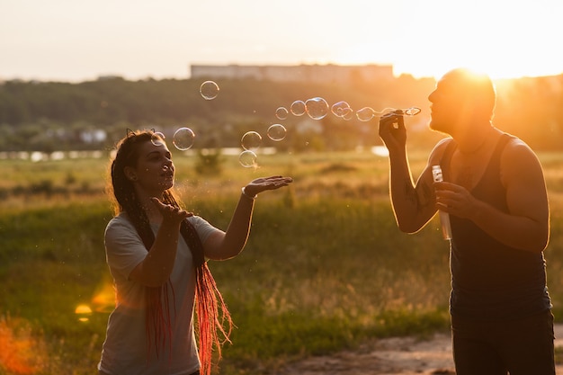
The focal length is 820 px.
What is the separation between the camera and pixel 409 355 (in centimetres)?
922

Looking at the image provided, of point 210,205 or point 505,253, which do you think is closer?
point 505,253

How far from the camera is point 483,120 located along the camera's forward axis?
3.60 metres

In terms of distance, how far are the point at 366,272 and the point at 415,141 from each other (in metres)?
62.1

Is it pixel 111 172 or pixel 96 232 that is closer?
pixel 111 172

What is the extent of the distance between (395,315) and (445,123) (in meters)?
7.90

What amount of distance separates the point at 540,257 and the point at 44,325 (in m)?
9.26

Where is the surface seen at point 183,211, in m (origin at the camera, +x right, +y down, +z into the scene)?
(-0.38, 0.09, 3.11)

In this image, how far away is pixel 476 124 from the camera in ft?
11.8

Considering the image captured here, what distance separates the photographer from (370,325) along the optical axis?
10.6 m

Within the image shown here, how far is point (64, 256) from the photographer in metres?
19.7

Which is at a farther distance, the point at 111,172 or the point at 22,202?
the point at 22,202

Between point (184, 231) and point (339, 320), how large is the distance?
7448 mm

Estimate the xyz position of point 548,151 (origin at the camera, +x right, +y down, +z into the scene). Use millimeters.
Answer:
(21101, -2847, 64500)

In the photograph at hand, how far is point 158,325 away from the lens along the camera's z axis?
3.36 metres

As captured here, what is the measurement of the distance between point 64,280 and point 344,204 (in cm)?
985

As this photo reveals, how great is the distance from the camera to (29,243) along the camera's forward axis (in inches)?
846

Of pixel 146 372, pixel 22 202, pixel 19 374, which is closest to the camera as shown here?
pixel 146 372

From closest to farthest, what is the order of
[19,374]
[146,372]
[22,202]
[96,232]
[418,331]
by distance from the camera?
[146,372] < [19,374] < [418,331] < [96,232] < [22,202]

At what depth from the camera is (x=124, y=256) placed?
334 centimetres

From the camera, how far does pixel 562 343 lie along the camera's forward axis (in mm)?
9508

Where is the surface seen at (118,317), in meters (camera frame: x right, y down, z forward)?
(-0.69, 0.55, 3.43)

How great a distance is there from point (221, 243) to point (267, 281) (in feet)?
39.7
